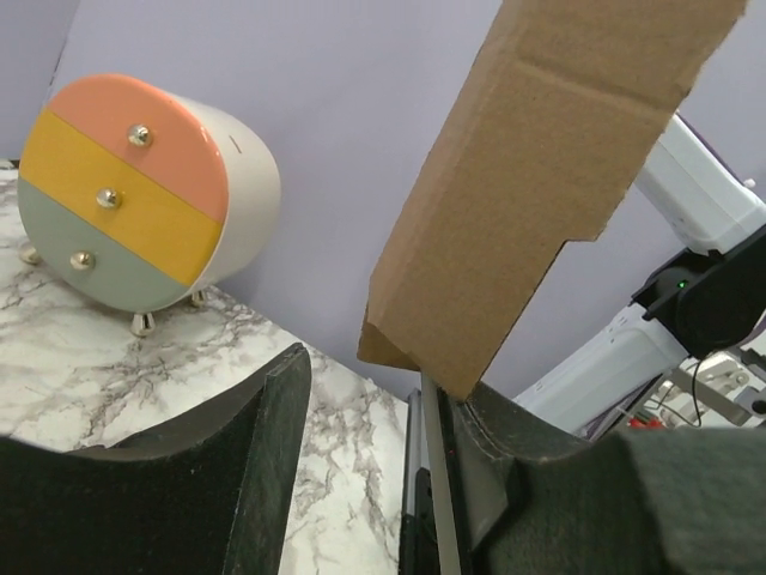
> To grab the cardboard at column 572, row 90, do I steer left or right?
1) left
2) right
2
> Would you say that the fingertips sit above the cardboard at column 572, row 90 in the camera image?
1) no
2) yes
1
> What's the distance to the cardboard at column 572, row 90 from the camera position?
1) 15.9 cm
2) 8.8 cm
2
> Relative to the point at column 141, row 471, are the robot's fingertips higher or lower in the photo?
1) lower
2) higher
2
